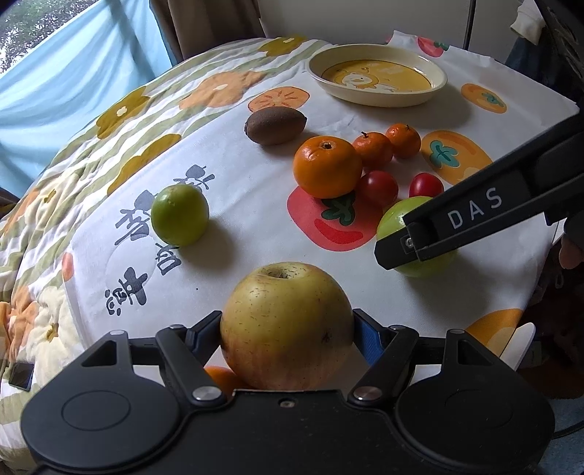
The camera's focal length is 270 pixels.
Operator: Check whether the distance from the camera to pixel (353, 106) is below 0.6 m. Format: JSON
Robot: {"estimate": true}
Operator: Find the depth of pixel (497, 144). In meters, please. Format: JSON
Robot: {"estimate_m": 0.24}
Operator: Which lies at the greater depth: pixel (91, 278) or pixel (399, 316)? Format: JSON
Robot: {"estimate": "pixel (91, 278)"}
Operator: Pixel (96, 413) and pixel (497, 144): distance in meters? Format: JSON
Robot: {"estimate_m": 0.39}
